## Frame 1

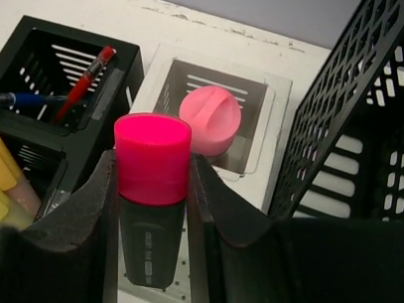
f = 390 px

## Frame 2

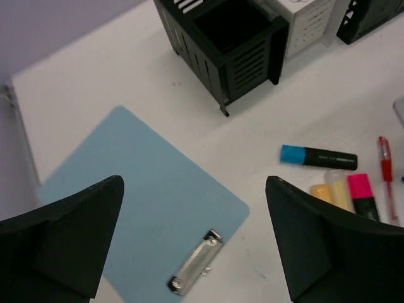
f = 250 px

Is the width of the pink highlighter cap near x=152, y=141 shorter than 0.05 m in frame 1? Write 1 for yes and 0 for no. 1
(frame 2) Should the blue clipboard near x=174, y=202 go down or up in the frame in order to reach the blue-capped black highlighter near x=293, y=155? Up
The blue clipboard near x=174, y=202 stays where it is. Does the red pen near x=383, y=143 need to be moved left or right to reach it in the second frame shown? Left
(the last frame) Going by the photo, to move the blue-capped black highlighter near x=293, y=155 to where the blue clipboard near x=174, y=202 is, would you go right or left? Left
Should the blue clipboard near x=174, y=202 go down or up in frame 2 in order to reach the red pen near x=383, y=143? Up
